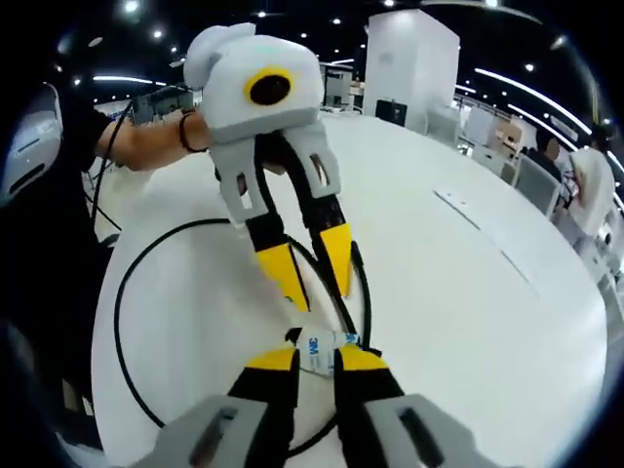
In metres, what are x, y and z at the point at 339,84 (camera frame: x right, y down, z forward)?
(0.716, -4.712, 4.476)

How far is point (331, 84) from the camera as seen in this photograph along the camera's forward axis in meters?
4.564

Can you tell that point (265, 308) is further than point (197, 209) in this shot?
No

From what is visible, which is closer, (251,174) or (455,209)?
(251,174)

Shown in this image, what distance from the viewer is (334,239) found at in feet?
0.414

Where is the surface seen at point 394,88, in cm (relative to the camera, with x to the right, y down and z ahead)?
(104.5, -210.6, 193.6)

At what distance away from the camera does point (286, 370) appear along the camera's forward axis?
8.0 cm

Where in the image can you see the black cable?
(116, 319)

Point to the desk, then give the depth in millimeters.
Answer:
(468, 312), 160 millimeters

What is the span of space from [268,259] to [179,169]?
18.59 inches

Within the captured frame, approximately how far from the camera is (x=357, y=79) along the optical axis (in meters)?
2.519

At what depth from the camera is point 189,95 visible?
3325mm

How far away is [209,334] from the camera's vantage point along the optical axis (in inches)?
5.66

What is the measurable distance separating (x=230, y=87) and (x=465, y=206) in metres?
0.409

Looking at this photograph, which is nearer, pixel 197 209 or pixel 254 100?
pixel 254 100

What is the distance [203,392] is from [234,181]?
15.4cm

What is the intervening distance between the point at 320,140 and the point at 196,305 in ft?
0.572

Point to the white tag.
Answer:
(321,350)

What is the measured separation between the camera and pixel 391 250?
8.71 inches

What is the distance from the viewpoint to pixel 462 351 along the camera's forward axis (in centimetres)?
13.2
